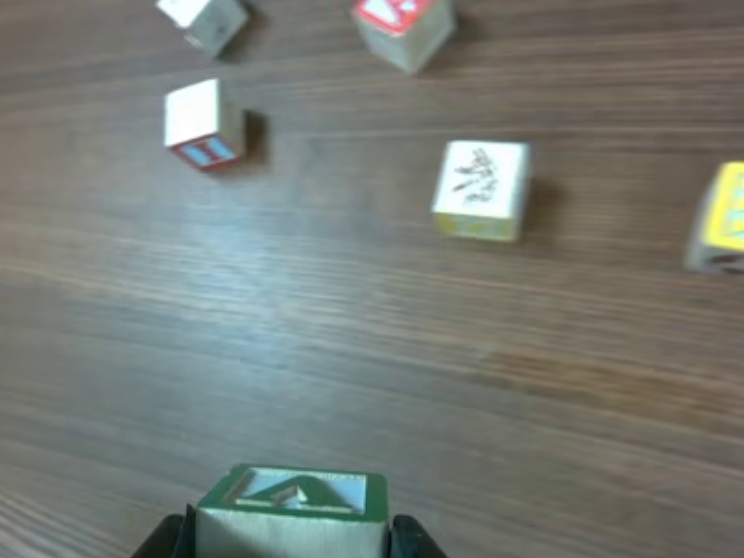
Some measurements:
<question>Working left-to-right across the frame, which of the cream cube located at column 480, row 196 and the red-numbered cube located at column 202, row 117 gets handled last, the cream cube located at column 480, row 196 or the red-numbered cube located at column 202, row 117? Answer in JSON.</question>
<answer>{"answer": "the cream cube"}</answer>
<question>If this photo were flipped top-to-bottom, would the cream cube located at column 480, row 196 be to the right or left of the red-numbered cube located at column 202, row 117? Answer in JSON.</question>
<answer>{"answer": "right"}</answer>
